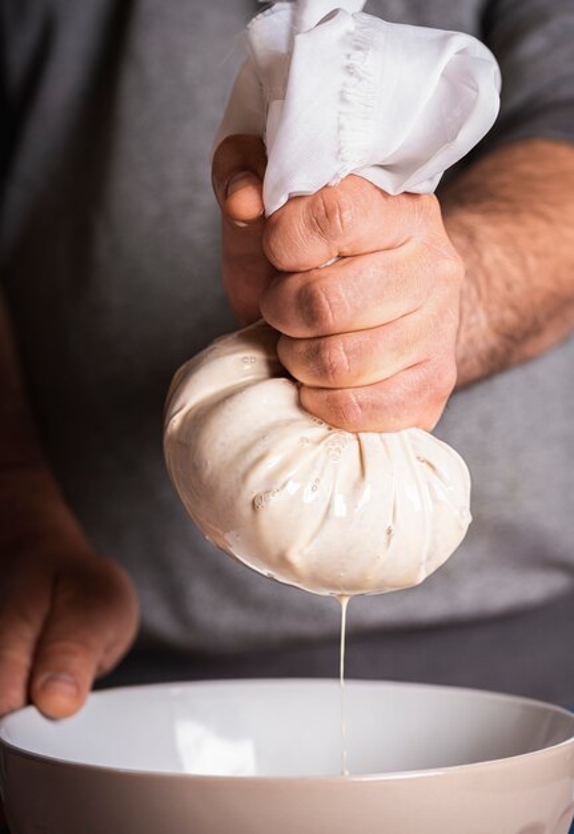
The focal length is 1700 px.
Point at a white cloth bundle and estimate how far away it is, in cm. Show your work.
Location: (306, 478)
Endpoints: (168, 401), (445, 558)
Apparent size = √((445 − 168)² + (558 − 401)²) = 318 px
True size ≈ 11.5 cm
Depth = focal length × true size / apparent size = 1700 × 11.5 / 318 = 61.5 cm
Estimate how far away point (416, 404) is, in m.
0.627
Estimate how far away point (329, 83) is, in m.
0.587
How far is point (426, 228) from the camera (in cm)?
62.8
